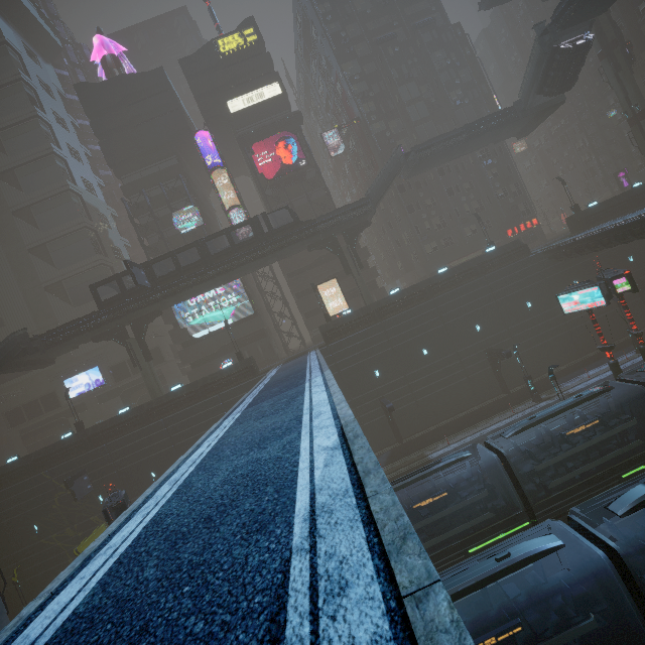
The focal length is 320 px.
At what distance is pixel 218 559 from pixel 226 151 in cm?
5928

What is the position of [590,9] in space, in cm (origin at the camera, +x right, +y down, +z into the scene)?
(2240, -2620, 2700)

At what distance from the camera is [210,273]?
33406 mm

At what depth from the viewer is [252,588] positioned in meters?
2.79

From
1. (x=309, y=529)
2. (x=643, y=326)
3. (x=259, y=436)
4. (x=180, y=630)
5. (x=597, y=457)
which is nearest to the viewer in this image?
(x=180, y=630)

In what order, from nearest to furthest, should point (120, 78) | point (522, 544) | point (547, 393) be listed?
point (522, 544), point (547, 393), point (120, 78)

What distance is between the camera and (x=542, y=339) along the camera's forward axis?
3381 centimetres

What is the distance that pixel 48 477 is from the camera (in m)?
31.5

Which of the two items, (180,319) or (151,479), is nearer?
(151,479)

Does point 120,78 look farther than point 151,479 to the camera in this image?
Yes

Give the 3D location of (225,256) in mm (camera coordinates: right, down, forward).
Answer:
(-10083, -6844, 33438)

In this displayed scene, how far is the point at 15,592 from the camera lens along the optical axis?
102ft

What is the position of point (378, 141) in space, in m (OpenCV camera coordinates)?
(7.61, -24.61, 43.88)

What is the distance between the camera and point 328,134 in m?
61.6

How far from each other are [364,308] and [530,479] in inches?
810

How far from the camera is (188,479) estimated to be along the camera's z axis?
6852mm

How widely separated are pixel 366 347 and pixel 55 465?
1299 inches

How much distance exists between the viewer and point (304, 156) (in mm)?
42562

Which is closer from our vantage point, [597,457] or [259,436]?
[259,436]

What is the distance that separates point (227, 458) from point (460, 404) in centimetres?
3147

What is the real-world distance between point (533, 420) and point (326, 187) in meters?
36.2

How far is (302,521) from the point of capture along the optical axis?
3449mm

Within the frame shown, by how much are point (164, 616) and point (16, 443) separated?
6189 cm
